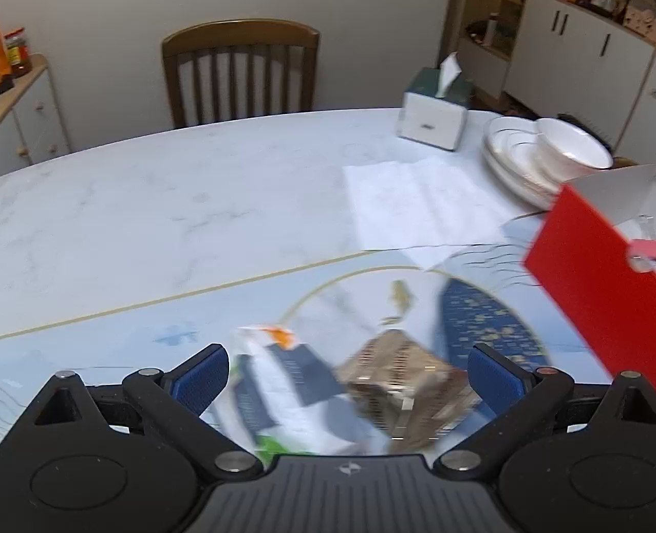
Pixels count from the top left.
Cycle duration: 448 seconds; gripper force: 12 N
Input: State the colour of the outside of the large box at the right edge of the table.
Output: The outside of the large box is red.
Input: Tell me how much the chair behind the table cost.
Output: The photo can't show what the chair cost, so I can't tell.
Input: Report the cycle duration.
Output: 448 seconds
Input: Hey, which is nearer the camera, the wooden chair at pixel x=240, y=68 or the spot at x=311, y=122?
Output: the spot at x=311, y=122
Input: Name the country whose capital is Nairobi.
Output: Nairobi is the capital of Kenya.
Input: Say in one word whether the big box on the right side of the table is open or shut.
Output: Open
